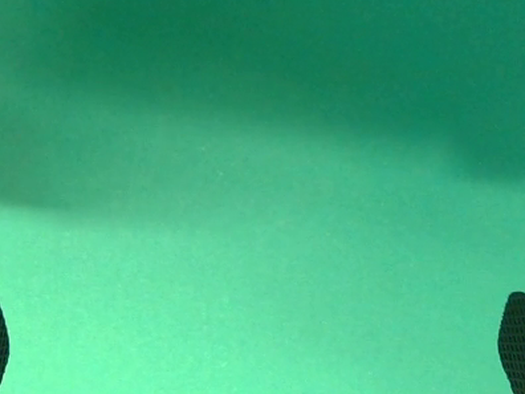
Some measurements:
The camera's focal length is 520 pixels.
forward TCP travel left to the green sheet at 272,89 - 3.3 cm
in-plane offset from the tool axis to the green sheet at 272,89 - 0.4 cm to the right / 3.1 cm up
